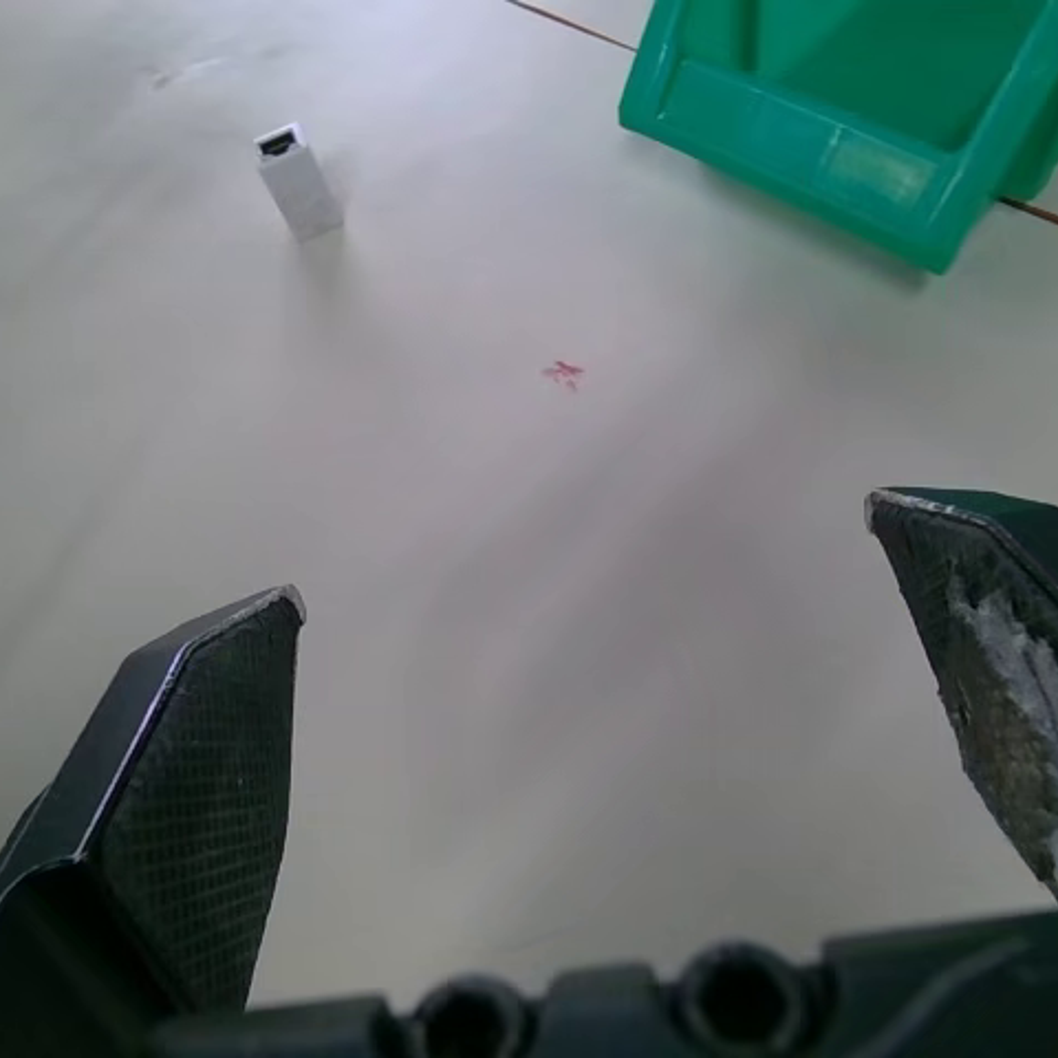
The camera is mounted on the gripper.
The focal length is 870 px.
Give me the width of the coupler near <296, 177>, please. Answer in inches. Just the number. 0.8
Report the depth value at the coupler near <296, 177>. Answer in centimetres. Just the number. 30.0
